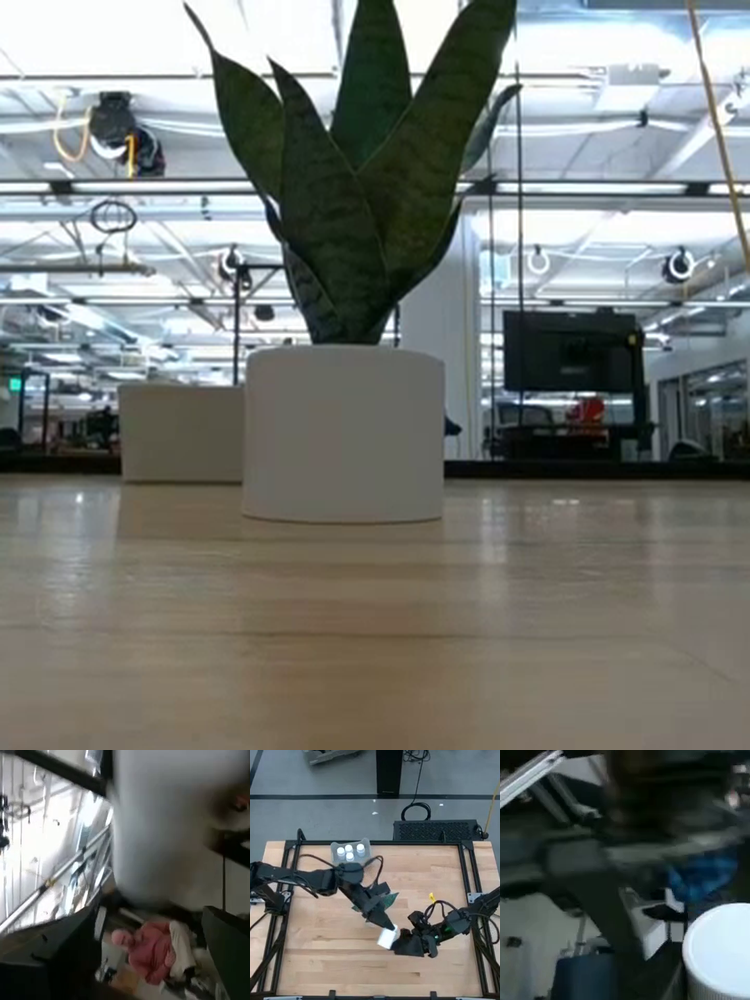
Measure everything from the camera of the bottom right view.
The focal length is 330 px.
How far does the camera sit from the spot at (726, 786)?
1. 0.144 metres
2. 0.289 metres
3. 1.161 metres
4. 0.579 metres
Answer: 1
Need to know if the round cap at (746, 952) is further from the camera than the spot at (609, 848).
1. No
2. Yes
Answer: 1
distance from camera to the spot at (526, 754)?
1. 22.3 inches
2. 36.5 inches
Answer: 1
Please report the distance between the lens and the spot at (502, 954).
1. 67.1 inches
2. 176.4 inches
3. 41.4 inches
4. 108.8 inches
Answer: 1
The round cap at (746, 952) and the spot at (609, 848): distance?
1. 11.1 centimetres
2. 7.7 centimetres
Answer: 2
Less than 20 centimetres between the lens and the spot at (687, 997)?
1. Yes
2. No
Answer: 1
